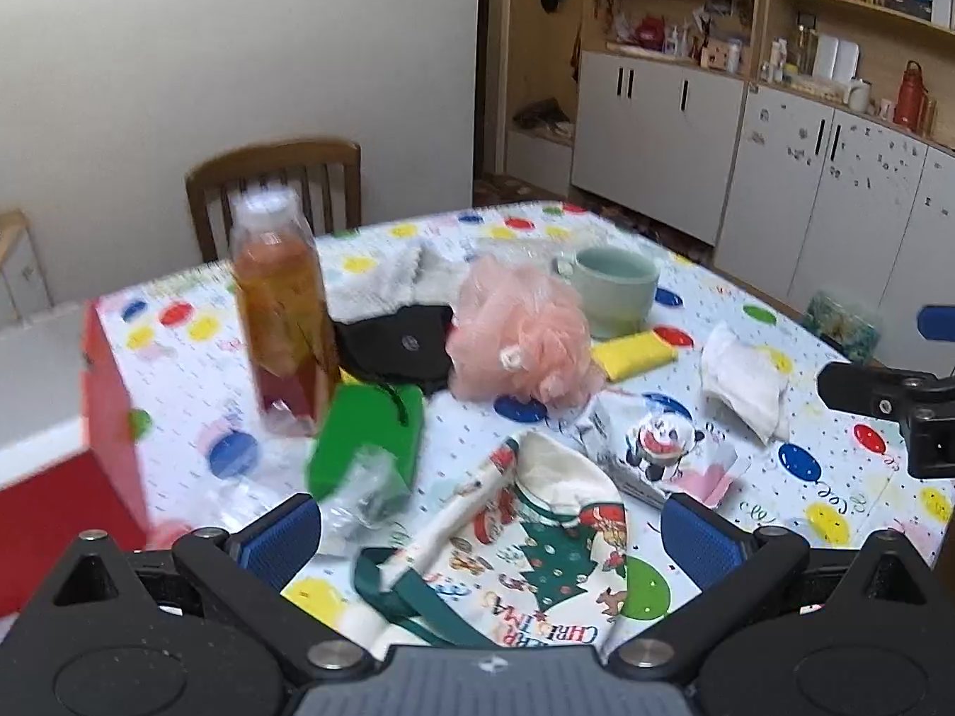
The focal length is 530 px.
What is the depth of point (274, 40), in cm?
102.2
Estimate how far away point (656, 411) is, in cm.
38.6
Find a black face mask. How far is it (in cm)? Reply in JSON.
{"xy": [396, 349], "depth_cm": 46.3}
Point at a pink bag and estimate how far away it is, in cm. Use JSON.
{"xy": [522, 339], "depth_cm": 39.9}
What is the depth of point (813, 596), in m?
0.082
